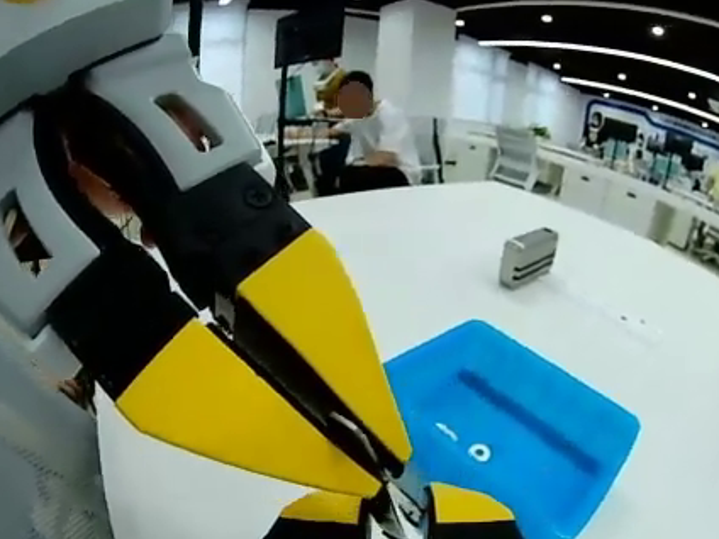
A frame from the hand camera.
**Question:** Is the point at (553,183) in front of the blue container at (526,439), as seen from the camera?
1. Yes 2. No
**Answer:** 2. No

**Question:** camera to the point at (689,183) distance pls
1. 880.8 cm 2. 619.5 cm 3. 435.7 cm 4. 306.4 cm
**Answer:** 4. 306.4 cm

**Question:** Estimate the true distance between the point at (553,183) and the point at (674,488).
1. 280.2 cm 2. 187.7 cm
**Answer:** 1. 280.2 cm

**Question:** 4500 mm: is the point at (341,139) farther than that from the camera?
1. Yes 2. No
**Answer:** 2. No

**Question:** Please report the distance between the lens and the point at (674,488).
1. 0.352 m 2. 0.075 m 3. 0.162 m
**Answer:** 3. 0.162 m

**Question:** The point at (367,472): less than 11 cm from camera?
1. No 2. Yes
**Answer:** 2. Yes

